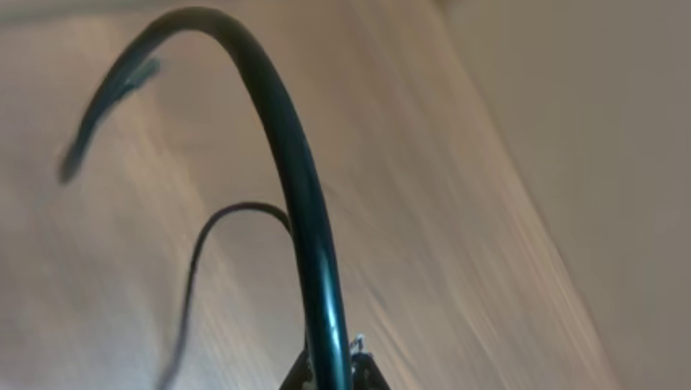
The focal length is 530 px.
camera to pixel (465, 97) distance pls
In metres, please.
0.627
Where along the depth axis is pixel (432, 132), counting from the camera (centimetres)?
58.1
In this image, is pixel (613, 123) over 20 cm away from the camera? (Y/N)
Y
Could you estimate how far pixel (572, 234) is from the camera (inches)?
23.5
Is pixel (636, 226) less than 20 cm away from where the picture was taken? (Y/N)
N
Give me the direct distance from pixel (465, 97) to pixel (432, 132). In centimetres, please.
8.1
